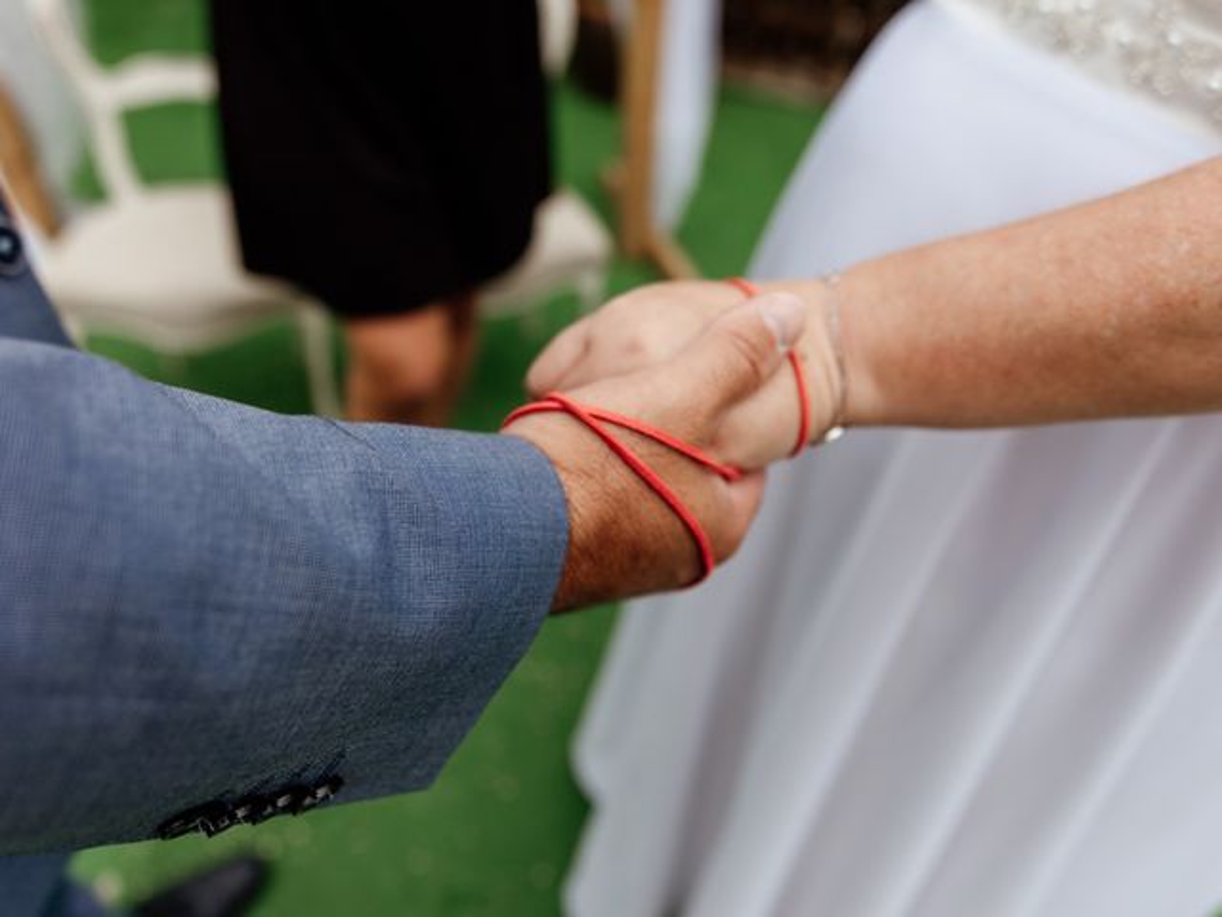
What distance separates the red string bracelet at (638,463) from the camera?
21.8 inches
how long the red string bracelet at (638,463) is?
3.5 inches
